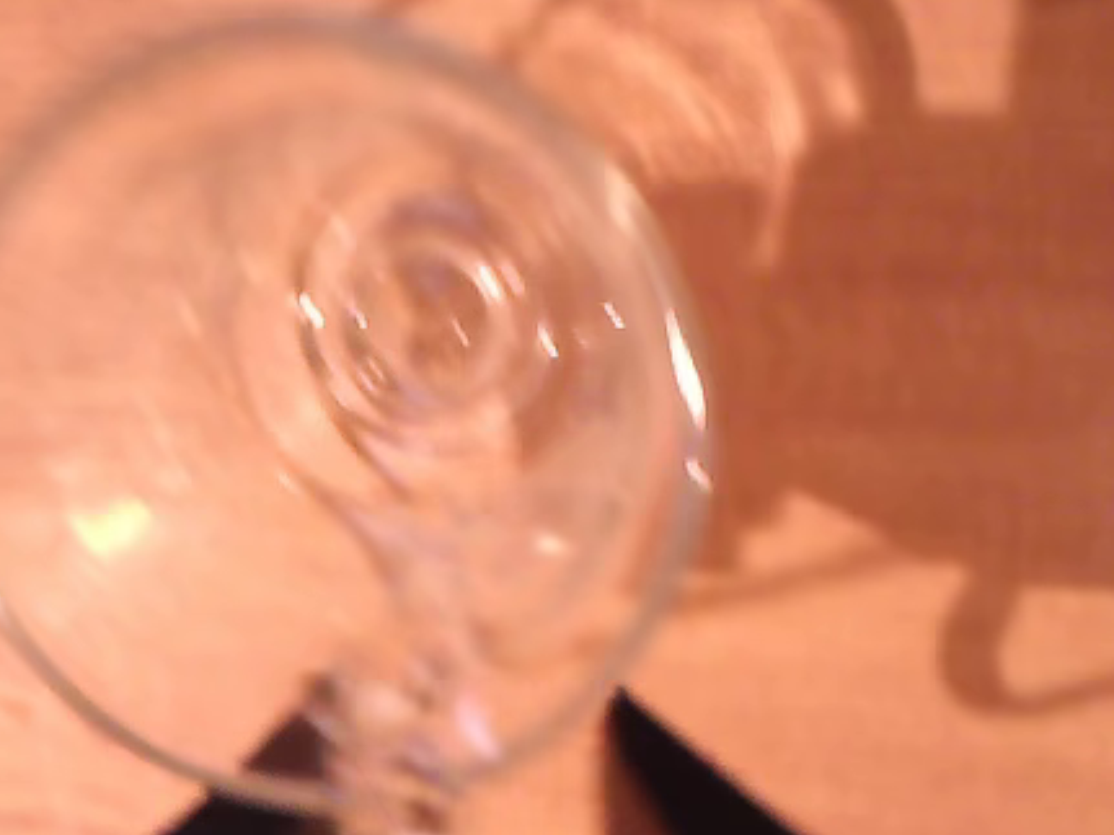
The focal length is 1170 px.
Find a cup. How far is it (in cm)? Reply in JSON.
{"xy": [210, 370], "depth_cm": 20.9}
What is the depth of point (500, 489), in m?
0.208
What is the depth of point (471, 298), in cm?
19.8
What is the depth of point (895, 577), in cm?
20.7
